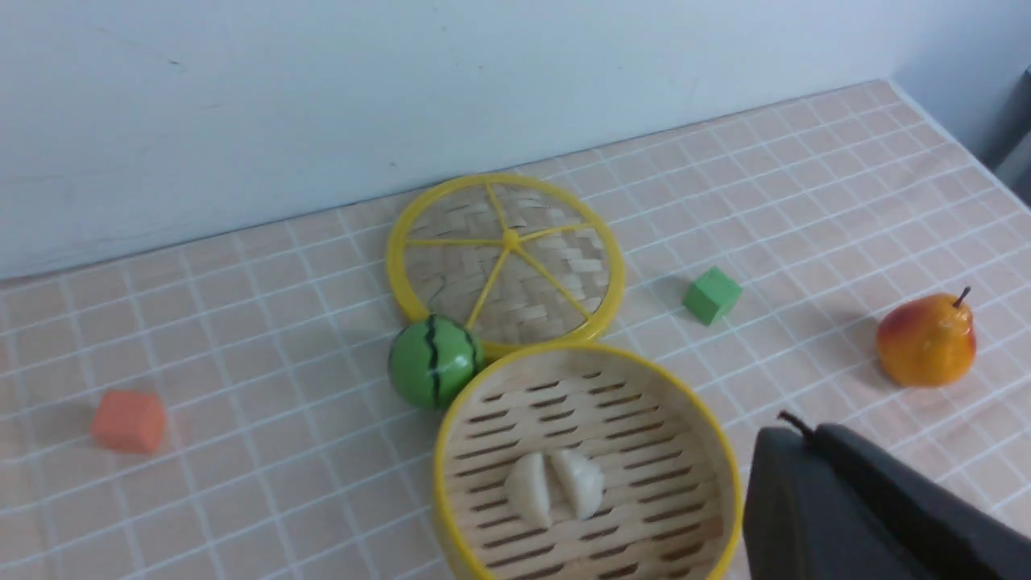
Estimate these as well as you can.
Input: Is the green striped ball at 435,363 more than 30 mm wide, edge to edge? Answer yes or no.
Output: Yes.
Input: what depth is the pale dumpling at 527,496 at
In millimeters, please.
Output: ~533 mm.
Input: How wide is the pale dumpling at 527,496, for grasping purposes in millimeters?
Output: ~31 mm.
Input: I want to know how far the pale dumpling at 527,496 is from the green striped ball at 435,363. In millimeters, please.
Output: ~121 mm.
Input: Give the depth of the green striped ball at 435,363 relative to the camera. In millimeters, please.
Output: ~554 mm.
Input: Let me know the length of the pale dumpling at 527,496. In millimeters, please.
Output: ~49 mm.
